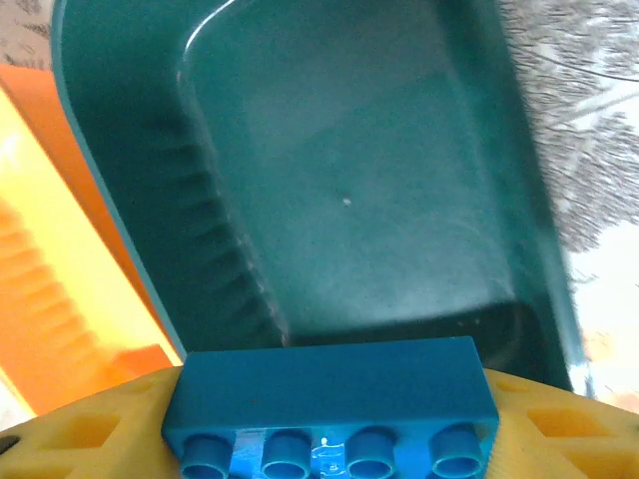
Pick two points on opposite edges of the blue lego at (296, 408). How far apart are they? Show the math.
Real size: about 5.9 cm
Opposite edges: (169, 408), (495, 408)
Apparent size = 495 - 169 = 326 px
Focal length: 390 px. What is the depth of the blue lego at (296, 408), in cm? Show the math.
Distance from the camera = focal length * real size / apparent size = 390 * 5.9 / 326 = 7.1 cm
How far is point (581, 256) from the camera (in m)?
0.170
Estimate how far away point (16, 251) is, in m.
0.277
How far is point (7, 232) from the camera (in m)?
0.276
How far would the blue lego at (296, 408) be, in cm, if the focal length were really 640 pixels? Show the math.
Distance from the camera = focal length * real size / apparent size = 640 * 5.9 / 326 = 11.6 cm
